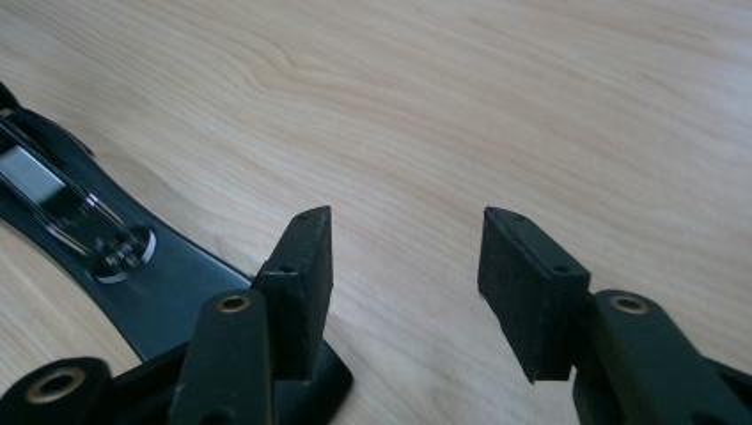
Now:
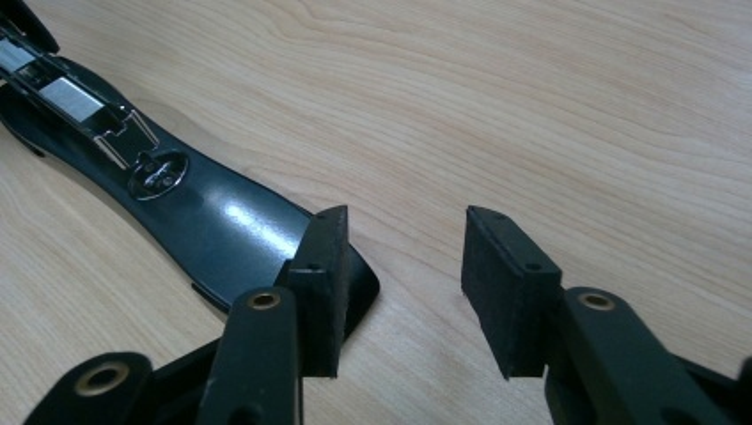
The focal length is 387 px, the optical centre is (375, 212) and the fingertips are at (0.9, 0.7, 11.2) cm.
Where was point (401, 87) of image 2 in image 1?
[381, 148]
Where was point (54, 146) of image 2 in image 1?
[7, 210]
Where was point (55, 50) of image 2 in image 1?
[15, 108]
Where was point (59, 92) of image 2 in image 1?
[14, 166]
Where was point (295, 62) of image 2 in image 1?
[272, 117]
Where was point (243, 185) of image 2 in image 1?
[214, 264]
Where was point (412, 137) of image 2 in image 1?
[390, 205]
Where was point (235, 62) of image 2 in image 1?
[210, 115]
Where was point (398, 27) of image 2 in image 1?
[378, 80]
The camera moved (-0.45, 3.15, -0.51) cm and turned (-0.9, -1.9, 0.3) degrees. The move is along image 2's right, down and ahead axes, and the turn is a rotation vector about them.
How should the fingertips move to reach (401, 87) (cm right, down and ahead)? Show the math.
Match in image 1: (381, 148)
Lens distortion: small
Corrected for the turn = (381, 148) rotated by (0.9, 1.9, -0.3) degrees = (394, 142)
Disparity in y = 142 - 87 = 55 px
Pixels from centre = 142 - 212 = -70 px
Depth = (focal length * move down - pixels from centre * move ahead) / disparity = (387 * 3.15 - (-70) * (-0.51)) / 55 = (1219.05 - 35.7) / 55 = 1183.35 / 55 = 21.5 cm
Right of the camera = (x - centre x) * depth / focal length = (401 - 375) * 21.5 / 387 = 1.4 cm
Down from the camera = (y - centre y) * depth / focal length = (87 - 212) * 21.5 / 387 = -6.9 cm
Offset = (right, down, depth) - fingertips = (1.4, -6.9, 21.5) - (0.9, 0.7, 11.2) = (0.5, -7.6, 10.3) cm
Between the fingers? no
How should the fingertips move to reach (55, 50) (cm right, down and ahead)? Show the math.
Match in image 1: (15, 108)
Lens distortion: small
Corrected for the turn = (15, 108) rotated by (0.9, 1.9, -0.3) degrees = (36, 106)
Disparity in y = 106 - 50 = 56 px
Pixels from centre = 106 - 212 = -106 px
Depth = (focal length * move down - pixels from centre * move ahead) / disparity = (387 * 3.15 - (-106) * (-0.51)) / 56 = (1219.05 - 54.06) / 56 = 1164.99 / 56 = 20.8 cm
Right of the camera = (x - centre x) * depth / focal length = (55 - 375) * 20.8 / 387 = -17.2 cm
Down from the camera = (y - centre y) * depth / focal length = (50 - 212) * 20.8 / 387 = -8.7 cm
Offset = (right, down, depth) - fingertips = (-17.2, -8.7, 20.8) - (0.9, 0.7, 11.2) = (-18.1, -9.4, 9.6) cm
Between the fingers? no
